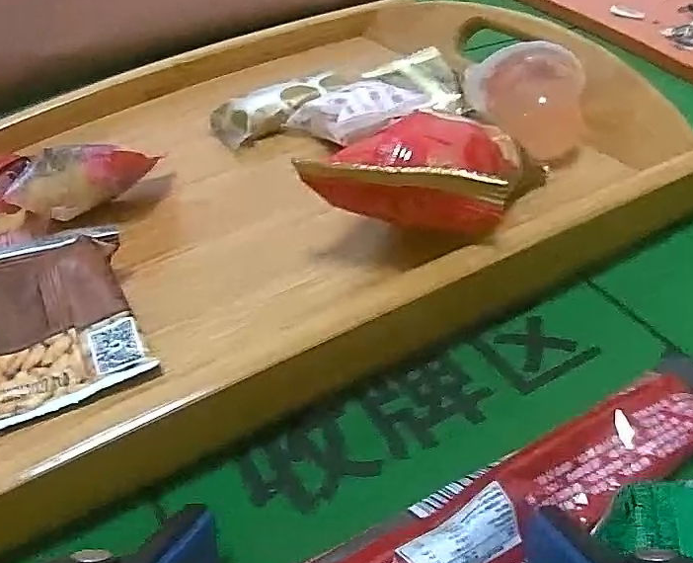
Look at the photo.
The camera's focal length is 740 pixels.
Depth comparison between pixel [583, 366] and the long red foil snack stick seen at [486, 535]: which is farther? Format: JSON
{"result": "pixel [583, 366]"}
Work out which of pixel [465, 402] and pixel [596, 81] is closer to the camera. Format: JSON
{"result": "pixel [465, 402]"}
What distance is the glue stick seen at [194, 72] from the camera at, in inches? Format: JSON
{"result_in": null}
